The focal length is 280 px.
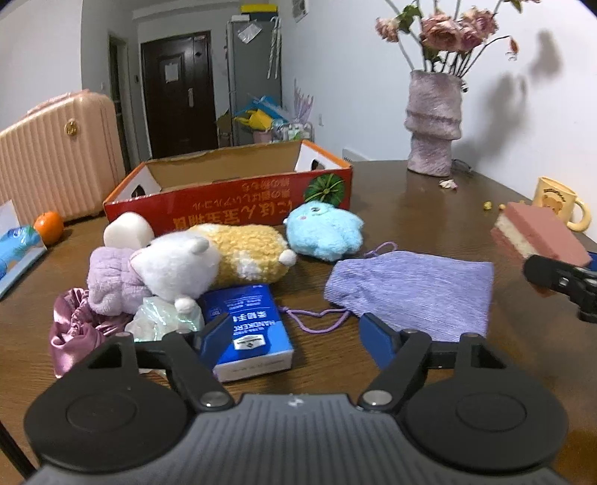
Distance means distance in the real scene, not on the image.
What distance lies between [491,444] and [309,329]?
7.09 inches

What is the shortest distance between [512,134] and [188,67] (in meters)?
4.583

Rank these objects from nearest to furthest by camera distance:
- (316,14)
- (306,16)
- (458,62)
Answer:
1. (458,62)
2. (316,14)
3. (306,16)

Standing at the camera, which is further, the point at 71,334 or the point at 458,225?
the point at 458,225

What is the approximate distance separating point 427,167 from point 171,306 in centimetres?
58.1

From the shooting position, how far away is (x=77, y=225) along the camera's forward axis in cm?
40.5

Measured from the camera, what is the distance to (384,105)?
1033mm

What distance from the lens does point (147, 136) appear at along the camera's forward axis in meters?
3.861

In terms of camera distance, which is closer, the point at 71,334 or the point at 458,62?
the point at 71,334

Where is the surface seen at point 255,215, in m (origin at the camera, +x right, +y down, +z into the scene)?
(-0.052, -0.042, 0.347)

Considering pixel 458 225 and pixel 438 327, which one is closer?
pixel 438 327

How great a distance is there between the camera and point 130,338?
0.274ft

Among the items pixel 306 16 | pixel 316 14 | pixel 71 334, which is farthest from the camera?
pixel 306 16

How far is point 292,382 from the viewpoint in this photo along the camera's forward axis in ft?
0.566

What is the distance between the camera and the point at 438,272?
200mm

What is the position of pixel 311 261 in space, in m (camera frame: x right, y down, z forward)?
(0.015, 0.013, 0.292)

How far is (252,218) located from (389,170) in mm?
380

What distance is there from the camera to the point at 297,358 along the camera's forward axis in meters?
0.190

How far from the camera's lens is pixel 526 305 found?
0.698 ft

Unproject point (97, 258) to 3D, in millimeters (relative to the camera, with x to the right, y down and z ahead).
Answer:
(-158, 7, 181)

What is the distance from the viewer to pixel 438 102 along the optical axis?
1.526ft

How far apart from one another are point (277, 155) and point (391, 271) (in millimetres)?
394

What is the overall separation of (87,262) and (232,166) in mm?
326
